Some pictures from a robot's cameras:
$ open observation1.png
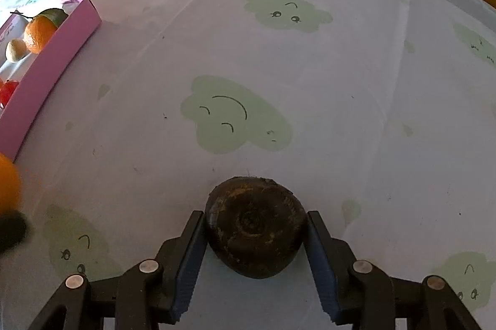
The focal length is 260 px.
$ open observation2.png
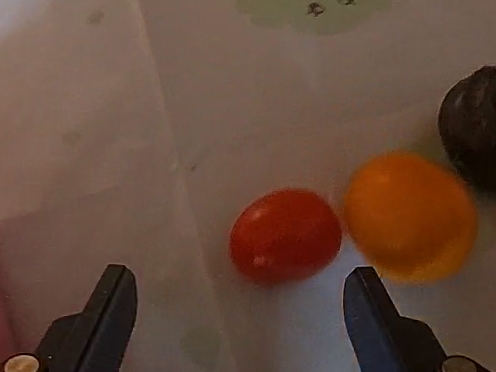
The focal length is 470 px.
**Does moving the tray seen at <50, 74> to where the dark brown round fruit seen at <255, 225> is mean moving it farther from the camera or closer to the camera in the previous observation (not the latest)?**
Closer

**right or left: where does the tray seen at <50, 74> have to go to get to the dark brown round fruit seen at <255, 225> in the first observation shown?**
Right

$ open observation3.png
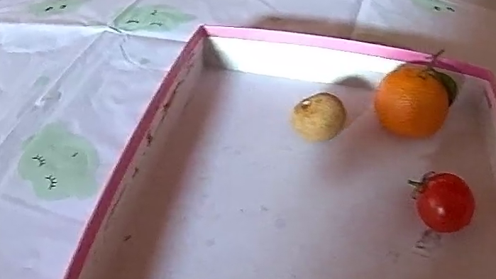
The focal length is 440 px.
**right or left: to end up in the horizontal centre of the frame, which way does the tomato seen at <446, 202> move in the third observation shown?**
Left

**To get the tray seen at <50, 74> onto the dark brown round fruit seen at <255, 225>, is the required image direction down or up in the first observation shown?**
Down

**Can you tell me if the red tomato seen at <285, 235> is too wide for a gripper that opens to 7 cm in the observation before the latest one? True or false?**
False

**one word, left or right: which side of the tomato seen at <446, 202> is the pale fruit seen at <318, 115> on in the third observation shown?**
Left

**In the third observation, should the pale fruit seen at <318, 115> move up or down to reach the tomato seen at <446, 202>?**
Down

